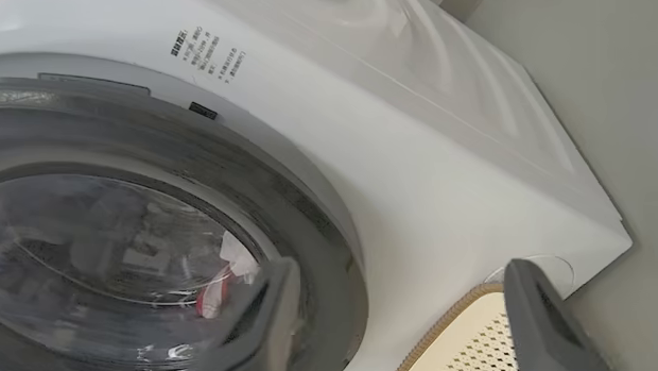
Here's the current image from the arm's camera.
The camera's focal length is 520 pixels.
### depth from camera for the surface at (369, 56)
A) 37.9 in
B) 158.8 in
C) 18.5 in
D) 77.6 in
C)

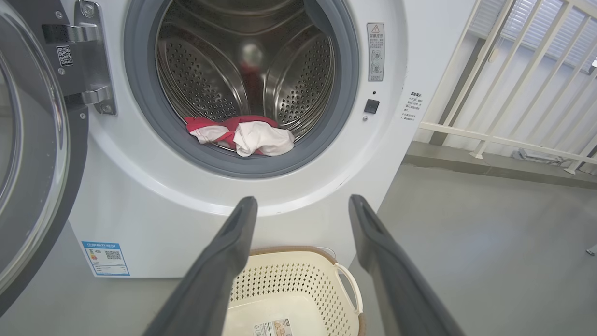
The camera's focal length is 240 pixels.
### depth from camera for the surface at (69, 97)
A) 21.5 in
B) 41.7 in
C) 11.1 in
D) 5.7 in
C)

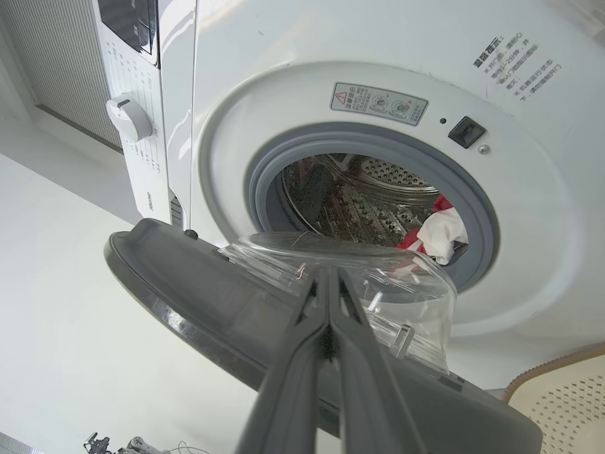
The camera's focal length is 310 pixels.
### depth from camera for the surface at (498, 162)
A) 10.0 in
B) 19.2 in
A)

